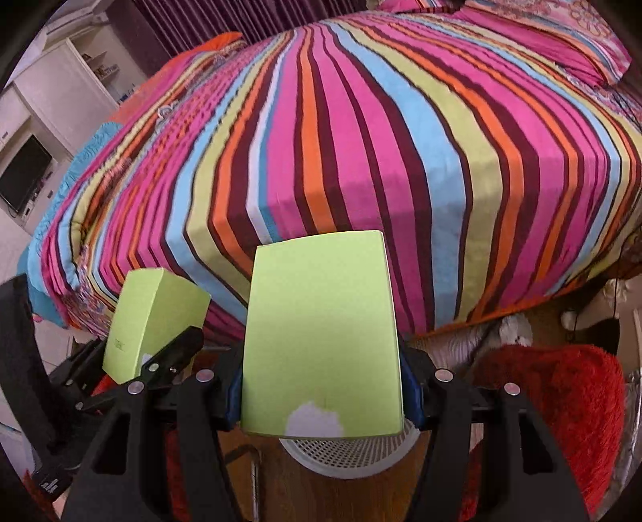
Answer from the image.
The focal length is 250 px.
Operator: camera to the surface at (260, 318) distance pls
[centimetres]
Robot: 9.4 centimetres
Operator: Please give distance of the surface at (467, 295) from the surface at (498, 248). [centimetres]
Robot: 9.1 centimetres
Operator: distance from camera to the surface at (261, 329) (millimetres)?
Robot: 92 millimetres
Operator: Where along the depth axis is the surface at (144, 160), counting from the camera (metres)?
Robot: 0.403 metres
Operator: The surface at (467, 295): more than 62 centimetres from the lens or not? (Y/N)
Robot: N
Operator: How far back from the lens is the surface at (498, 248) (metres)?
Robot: 0.210 metres
